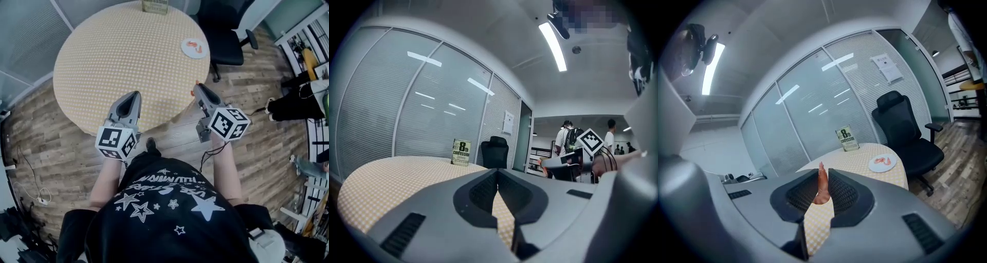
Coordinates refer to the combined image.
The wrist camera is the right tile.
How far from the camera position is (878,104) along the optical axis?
0.764m

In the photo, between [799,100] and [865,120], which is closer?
[865,120]

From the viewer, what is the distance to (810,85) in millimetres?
1094

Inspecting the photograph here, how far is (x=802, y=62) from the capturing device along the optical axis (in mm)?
1072

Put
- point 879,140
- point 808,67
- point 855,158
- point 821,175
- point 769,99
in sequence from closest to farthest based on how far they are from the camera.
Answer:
point 821,175 → point 855,158 → point 879,140 → point 808,67 → point 769,99

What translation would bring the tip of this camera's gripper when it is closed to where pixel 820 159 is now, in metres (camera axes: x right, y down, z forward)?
(-0.020, 0.292, 0.816)

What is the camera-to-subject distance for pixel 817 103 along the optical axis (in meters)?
1.100

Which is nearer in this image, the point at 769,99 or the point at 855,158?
the point at 855,158

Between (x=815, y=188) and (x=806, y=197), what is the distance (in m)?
0.020

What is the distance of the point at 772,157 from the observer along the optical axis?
150.7 centimetres

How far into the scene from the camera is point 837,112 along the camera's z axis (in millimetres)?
1042

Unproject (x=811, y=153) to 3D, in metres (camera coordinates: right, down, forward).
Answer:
(-0.186, 0.358, 1.234)

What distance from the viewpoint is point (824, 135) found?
1134 millimetres

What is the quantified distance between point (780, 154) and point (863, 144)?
1471 mm

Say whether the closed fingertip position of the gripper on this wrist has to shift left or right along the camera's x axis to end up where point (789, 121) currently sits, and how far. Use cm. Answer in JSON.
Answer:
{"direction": "left", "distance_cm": 55.6}

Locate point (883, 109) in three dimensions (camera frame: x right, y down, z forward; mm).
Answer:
(721, -263, 763)

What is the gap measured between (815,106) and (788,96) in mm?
548

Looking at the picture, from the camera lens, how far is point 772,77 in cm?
126.4

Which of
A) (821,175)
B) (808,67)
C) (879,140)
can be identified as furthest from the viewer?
(808,67)

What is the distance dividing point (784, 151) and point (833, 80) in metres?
1.486

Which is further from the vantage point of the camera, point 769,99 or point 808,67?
point 769,99

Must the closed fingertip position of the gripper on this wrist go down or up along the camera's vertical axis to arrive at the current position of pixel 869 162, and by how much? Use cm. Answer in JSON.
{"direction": "down", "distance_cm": 12.7}

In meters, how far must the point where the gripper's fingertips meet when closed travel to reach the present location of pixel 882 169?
0.367

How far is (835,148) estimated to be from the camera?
1.112 meters

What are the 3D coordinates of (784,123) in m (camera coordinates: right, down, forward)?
(-0.677, -0.158, 1.296)

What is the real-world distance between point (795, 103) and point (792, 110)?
13.5cm

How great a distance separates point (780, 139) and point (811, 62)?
1468 mm
